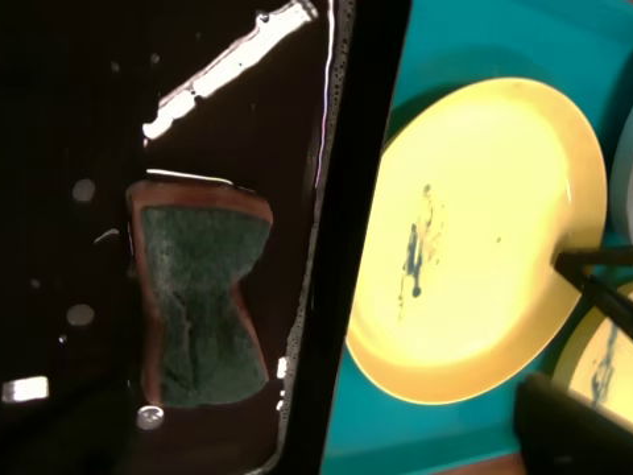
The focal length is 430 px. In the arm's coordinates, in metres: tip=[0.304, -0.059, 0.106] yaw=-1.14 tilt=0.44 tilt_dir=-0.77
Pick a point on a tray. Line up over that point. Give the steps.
Tray: pixel (590, 45)
Spot straight below the gripper: (231, 261)
Offset right in the picture: about 0.224 m
Offset up in the picture: about 0.097 m
Picture right, in the arm's axes = (cos(yaw), sin(yaw)) = (cos(-1.14), sin(-1.14)) = (0.418, -0.909)
Picture up, in the arm's axes = (-sin(yaw), cos(yaw)) = (0.909, 0.418)
Move = offset right * picture right + offset up * picture up = 0.224 * (0.418, -0.909) + 0.097 * (0.909, 0.418) = (0.182, -0.163) m
Target = tip + move = (0.304, -0.059) + (0.182, -0.163) = (0.486, -0.222) m
Distance to move = sqrt(0.182^2 + (-0.163)^2) = 0.244 m
Lined up already (within 0.02 m)? 0.244 >= 0.02, so no
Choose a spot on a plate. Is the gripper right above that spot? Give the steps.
Plate: pixel (489, 190)
Spot straight below the gripper: (231, 261)
Offset right in the picture: about 0.154 m
Offset up in the picture: about 0.015 m
Picture right, in the arm's axes = (cos(yaw), sin(yaw)) = (cos(-1.14), sin(-1.14)) = (0.418, -0.909)
Picture up, in the arm's axes = (-sin(yaw), cos(yaw)) = (0.909, 0.418)
Move = offset right * picture right + offset up * picture up = 0.154 * (0.418, -0.909) + 0.015 * (0.909, 0.418) = (0.078, -0.134) m
Target = tip + move = (0.304, -0.059) + (0.078, -0.134) = (0.382, -0.193) m
Distance to move = sqrt(0.078^2 + (-0.134)^2) = 0.155 m
Lined up (within 0.02 m)? 0.155 >= 0.02, so no
